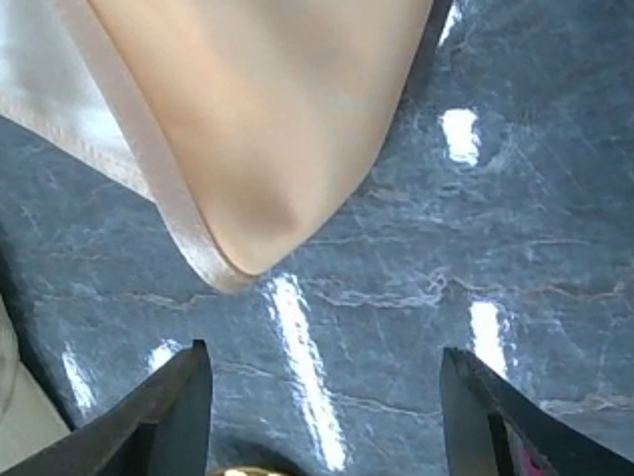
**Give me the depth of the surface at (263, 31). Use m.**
about 0.155 m

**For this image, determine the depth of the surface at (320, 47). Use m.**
about 0.154 m

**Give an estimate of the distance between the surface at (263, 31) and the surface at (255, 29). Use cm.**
about 0.2 cm

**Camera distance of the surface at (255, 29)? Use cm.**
about 15.6 cm

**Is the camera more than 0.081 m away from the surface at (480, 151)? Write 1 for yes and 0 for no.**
1

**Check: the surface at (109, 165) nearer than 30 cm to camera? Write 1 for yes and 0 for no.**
1

